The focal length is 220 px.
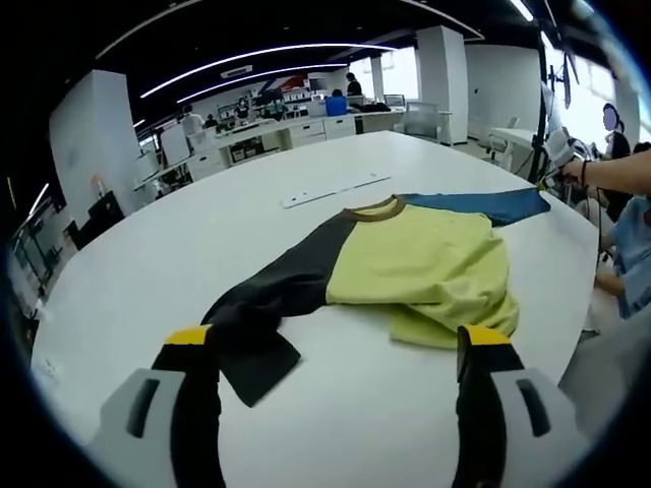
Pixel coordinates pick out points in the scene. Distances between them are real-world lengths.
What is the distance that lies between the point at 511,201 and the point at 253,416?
0.643m

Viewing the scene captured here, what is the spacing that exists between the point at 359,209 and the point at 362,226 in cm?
5.5

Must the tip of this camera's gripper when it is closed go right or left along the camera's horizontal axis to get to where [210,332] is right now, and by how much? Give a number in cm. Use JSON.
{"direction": "left", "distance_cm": 6.1}

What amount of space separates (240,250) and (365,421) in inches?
13.61

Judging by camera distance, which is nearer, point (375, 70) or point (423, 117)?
point (423, 117)

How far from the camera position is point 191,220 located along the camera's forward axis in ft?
1.716

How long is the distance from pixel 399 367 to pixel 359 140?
97.9cm

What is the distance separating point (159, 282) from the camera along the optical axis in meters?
0.327

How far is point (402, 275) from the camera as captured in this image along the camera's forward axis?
0.279 metres

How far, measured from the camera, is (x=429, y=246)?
0.316 metres

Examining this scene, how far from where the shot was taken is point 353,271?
296mm

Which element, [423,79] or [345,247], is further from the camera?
[423,79]

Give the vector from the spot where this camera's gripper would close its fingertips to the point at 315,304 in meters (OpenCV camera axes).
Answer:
(-0.022, 0.031, 0.137)

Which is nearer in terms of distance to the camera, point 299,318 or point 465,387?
point 465,387

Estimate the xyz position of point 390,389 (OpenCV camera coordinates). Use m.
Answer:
(0.054, 0.147, 0.169)

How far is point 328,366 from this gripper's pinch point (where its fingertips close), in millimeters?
112

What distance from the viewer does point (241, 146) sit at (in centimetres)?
393.4

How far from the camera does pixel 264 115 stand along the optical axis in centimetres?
454.2

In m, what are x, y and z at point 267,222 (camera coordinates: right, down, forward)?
(-0.147, -0.038, 0.449)

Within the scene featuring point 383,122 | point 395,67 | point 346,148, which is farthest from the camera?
point 395,67

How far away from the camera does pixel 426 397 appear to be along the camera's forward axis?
15.4 cm

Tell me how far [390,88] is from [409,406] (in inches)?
246.92

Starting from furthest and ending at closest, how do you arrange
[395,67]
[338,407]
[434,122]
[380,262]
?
[395,67] → [434,122] → [380,262] → [338,407]

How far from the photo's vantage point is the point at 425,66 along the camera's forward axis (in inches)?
123.01

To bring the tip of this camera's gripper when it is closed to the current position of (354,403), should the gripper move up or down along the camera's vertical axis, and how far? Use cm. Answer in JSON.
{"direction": "down", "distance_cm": 10.7}

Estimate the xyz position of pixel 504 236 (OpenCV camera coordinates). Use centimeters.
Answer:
(31.7, -0.6, 31.2)

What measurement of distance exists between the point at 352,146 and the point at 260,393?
902mm
